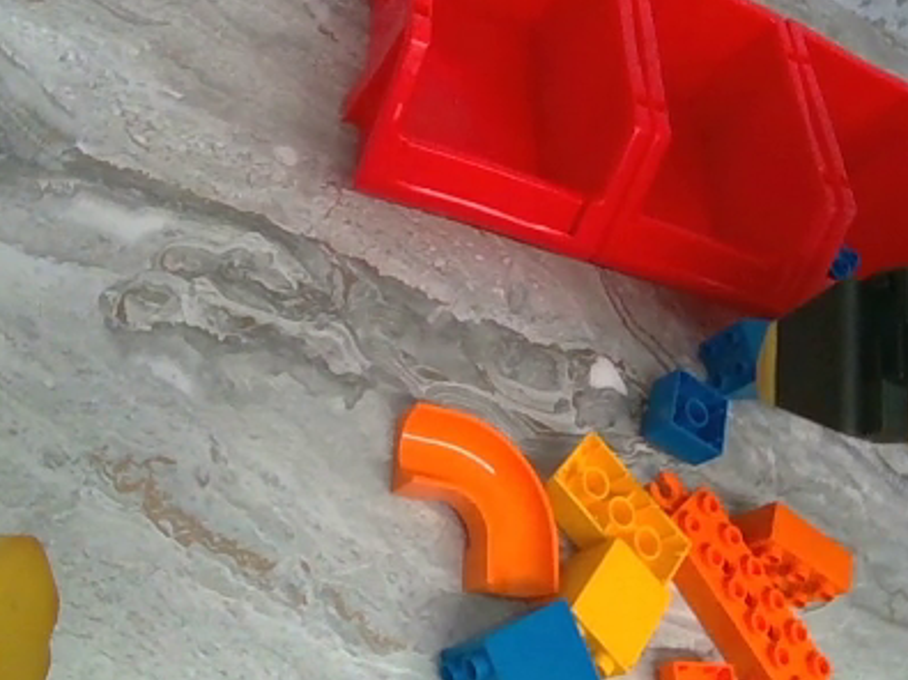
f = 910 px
Comparing the blue brick seen at x=729, y=357 with the orange curved brick seen at x=454, y=460, the object farther away from the gripper's fingertips is the blue brick.
The horizontal direction the blue brick seen at x=729, y=357 must move in the image to reach the blue block seen at x=529, y=667 is left.
best vertical move in the frame to get closer to the blue block seen at x=529, y=667: down
